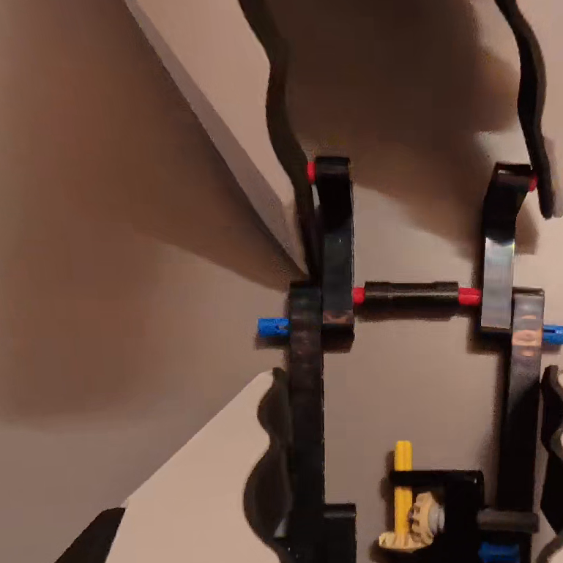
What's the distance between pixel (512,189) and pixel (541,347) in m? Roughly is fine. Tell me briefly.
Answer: That's roughly 0.04 m.
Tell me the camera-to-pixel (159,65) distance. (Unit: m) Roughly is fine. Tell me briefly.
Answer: The camera is 0.19 m from pixel (159,65).
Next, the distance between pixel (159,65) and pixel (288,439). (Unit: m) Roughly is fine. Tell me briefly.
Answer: Estimated: 0.11 m.
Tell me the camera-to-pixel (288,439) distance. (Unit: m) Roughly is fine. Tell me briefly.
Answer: Close to 0.13 m.
